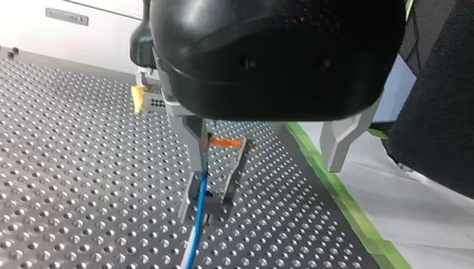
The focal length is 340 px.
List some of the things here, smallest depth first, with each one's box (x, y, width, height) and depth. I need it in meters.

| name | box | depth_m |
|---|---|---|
| green tape | [286, 122, 125, 147] | 0.429 |
| green tape | [368, 129, 21, 11] | 0.928 |

